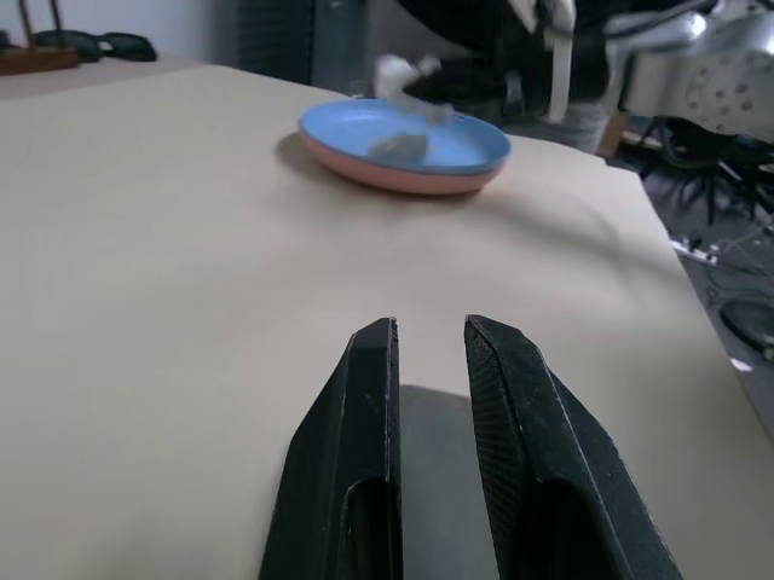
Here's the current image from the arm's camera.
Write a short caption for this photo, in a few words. Robot gripper above a pale tabletop
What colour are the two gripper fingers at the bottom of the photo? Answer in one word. Black
wondering how long the salmon pink plate near (387, 169) is
In centimetres, please. Format: JSON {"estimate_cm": 17.4}
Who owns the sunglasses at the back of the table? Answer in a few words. Can't tell from the photo
Say the depth of the salmon pink plate near (387, 169). In centimetres, please. Format: JSON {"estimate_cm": 36.4}
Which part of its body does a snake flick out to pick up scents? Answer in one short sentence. A snake flicks out its tongue to pick up scents.
Before the grasp: does the salmon pink plate near (387, 169) fit within a 10 cm grip aperture? Format: JSON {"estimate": true}
